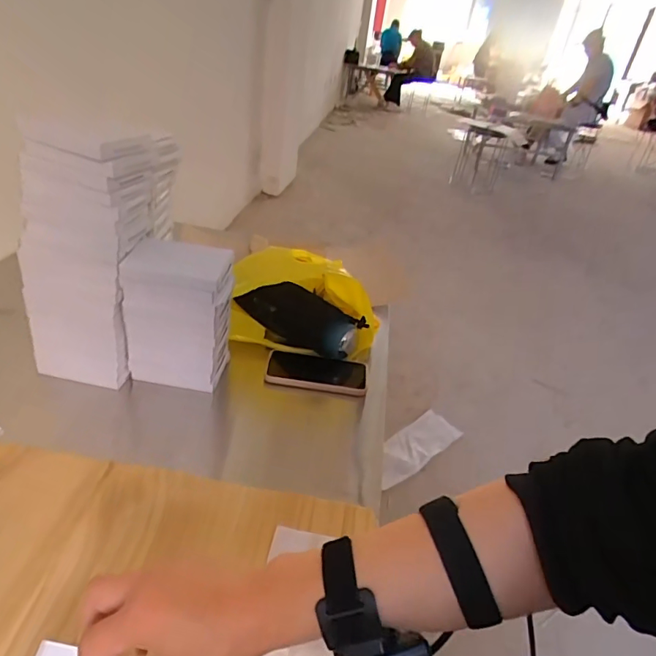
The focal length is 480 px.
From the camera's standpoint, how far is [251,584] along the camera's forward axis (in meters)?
0.302

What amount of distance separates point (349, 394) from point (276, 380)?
11.9cm

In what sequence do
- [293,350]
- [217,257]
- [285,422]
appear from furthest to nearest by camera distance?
[293,350] → [285,422] → [217,257]

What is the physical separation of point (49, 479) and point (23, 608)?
5.10 inches

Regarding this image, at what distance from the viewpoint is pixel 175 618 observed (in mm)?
284

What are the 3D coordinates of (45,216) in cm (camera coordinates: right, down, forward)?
(-36.7, -14.5, 62.0)

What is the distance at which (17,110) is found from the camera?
70.2 centimetres

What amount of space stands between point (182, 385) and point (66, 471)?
0.236 metres

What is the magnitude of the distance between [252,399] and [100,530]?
326 millimetres

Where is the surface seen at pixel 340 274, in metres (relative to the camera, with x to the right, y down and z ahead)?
(0.021, -0.086, 0.765)

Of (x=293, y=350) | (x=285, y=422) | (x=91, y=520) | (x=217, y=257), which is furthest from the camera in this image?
(x=293, y=350)

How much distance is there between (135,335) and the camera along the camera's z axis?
0.669 metres

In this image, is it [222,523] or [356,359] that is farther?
[356,359]

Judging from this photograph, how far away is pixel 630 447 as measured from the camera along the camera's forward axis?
29.1 cm

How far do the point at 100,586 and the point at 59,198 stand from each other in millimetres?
489

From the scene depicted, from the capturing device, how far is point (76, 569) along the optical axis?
42.1 centimetres

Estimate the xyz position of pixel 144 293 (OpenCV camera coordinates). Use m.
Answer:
(-0.242, -0.046, 0.629)

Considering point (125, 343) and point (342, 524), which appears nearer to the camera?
point (342, 524)

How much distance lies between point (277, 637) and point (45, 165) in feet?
1.924

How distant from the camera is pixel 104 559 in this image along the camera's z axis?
431 millimetres

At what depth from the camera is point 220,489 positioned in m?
0.510

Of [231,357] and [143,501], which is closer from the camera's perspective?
[143,501]

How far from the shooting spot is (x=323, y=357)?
823 mm
